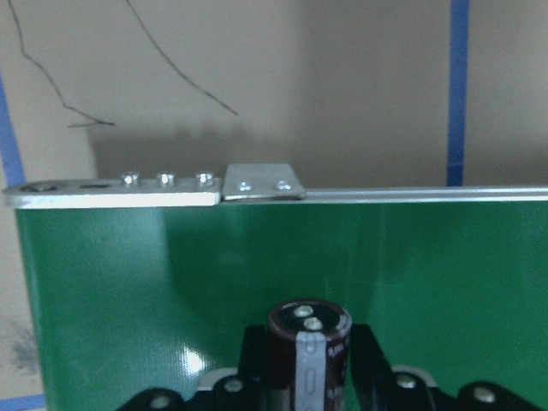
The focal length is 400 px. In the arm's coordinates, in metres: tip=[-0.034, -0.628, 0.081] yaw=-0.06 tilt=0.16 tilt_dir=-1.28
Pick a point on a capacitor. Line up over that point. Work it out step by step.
Capacitor: at (301, 329)
Going straight down, the gripper lands at: (306, 349)
Gap right in the picture ≈ -0.004 m
Gap up in the picture ≈ 0.023 m
Picture right, in the arm's axes = (cos(yaw), sin(yaw)) = (cos(-0.06), sin(-0.06)) = (0.998, -0.060)
Picture up, in the arm's axes = (-sin(yaw), cos(yaw)) = (0.060, 0.998)
Move = gap right × picture right + gap up × picture up = -0.004 × (0.998, -0.060) + 0.023 × (0.060, 0.998) = (-0.003, 0.023) m
New position = tip + move = (-0.034, -0.628) + (-0.003, 0.023) = (-0.037, -0.605) m
Length of the move = √((-0.003)² + 0.023²) = 0.023 m
Lined up already (within 0.02 m)? 0.023 ≥ 0.02, so no
